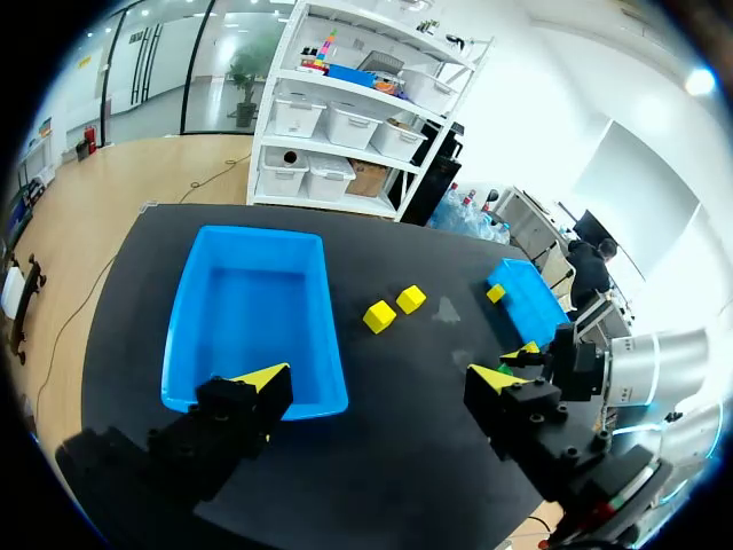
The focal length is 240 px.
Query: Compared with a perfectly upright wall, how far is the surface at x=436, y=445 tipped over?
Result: About 90°
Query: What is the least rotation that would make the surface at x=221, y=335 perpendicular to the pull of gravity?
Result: About 1°
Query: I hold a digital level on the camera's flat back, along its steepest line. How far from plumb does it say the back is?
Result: About 42°
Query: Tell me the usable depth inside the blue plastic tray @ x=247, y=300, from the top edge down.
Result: About 6.9cm
